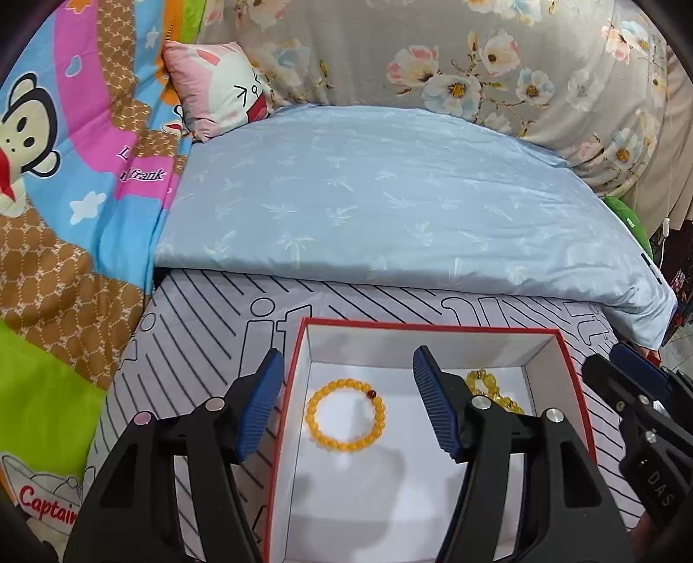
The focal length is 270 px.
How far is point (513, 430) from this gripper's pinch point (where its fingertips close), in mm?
87

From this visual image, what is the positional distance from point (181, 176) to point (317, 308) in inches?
15.39

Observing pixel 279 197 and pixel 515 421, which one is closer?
pixel 515 421

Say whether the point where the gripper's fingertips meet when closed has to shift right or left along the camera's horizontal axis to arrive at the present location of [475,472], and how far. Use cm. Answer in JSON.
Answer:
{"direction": "right", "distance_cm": 3.2}

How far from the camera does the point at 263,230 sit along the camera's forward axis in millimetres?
304

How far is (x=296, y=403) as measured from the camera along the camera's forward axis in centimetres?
16.9

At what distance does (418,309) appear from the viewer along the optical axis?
279mm

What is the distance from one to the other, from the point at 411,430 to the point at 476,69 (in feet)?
3.45

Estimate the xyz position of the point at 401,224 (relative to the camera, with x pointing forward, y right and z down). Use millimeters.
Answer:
(330, 69, -73)

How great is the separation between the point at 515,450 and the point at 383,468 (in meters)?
0.14

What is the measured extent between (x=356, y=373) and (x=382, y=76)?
944mm

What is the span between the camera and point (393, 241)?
0.997ft

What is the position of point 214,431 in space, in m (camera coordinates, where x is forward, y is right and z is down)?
(0.061, -0.038, 0.043)

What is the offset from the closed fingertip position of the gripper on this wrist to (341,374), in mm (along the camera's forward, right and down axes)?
(91, -4, 46)

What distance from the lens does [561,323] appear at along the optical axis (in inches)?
10.47

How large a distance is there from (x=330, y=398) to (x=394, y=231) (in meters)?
0.21

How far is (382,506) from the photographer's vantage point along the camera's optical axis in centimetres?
14.2

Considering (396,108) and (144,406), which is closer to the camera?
(144,406)

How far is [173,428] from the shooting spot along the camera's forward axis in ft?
0.21

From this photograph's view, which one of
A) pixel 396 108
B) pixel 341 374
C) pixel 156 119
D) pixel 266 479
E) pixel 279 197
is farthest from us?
pixel 396 108

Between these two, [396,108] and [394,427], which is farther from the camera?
[396,108]

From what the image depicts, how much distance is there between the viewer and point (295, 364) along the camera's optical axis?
0.537 feet

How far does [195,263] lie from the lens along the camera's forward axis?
0.914 ft

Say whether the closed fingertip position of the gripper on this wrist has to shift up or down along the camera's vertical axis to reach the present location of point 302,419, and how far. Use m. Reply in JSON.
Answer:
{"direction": "down", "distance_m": 0.075}

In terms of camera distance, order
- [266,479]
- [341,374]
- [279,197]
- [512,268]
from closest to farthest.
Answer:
1. [266,479]
2. [341,374]
3. [512,268]
4. [279,197]

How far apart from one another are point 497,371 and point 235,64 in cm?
96.2

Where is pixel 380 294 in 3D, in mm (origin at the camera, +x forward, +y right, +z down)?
(290, 37, 15)
